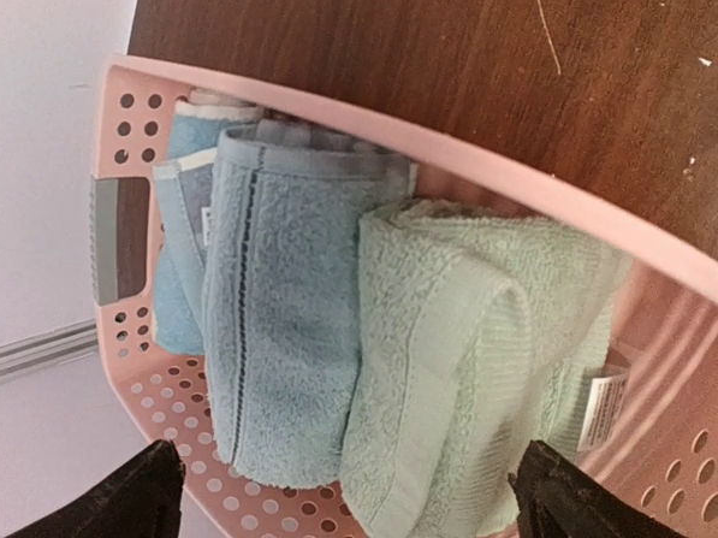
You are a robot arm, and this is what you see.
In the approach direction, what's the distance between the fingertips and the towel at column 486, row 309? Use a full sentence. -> In the gripper's forward direction, the gap from the tips to the towel at column 486, row 309 measures 1.4 cm.
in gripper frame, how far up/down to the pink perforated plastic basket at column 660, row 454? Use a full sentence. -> The up/down offset of the pink perforated plastic basket at column 660, row 454 from the tool axis, in the gripper's frame, is 2.8 cm down.
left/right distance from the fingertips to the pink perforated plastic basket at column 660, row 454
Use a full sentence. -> With respect to the gripper tips, the lateral displacement of the pink perforated plastic basket at column 660, row 454 is 12.3 cm right.
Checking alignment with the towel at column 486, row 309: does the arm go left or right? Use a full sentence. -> To grasp the towel at column 486, row 309, the jaws have to slide right.
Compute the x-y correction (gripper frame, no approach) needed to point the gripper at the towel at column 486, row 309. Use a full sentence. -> The sideways and vertical offset from the gripper's axis to the towel at column 486, row 309 is 3.2 cm right and 3.9 cm up.
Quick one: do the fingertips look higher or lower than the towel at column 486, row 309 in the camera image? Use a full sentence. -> In the camera image, the fingertips appear lower than the towel at column 486, row 309.
